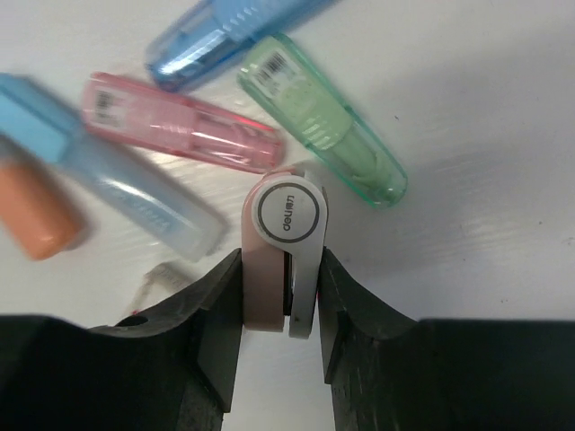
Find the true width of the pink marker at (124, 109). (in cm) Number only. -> 2.4
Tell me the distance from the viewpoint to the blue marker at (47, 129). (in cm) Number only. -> 14.4
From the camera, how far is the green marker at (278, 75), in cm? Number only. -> 13.6
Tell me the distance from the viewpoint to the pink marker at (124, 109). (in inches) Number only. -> 5.6
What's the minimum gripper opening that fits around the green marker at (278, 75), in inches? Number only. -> 0.9
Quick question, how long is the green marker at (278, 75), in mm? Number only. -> 84
